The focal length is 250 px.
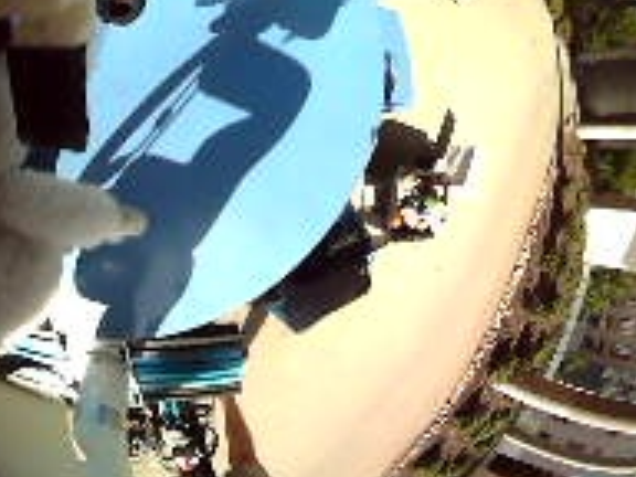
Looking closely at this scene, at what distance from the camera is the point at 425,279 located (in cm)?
217.1

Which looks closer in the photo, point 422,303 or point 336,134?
point 336,134

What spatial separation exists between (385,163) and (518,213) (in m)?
3.252

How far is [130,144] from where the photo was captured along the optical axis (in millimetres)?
289

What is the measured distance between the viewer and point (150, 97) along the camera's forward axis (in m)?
0.280

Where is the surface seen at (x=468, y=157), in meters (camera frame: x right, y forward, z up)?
(1.028, 1.467, 0.490)

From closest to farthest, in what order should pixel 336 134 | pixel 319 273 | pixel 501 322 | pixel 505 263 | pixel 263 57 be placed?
pixel 263 57 → pixel 336 134 → pixel 319 273 → pixel 505 263 → pixel 501 322

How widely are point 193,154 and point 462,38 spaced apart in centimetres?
271.7

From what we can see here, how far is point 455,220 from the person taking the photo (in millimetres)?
2197

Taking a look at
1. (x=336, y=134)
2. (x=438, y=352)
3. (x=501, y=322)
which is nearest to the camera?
(x=336, y=134)

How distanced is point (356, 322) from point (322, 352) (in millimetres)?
316

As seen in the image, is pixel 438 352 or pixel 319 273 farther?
pixel 438 352

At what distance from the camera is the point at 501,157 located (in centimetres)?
251.2

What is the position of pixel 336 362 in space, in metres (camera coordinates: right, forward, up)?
(0.132, 1.894, -0.955)

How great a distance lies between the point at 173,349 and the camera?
0.460m

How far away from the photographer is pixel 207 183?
365 millimetres

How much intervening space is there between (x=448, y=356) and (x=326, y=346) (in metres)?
2.213

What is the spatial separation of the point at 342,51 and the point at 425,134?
1479 millimetres

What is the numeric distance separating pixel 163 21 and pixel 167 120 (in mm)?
160

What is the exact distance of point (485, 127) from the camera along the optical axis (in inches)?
85.25

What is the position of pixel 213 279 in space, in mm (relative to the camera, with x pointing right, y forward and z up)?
(-174, 419, -76)

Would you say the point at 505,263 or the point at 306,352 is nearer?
the point at 306,352

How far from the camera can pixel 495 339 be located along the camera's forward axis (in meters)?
3.940
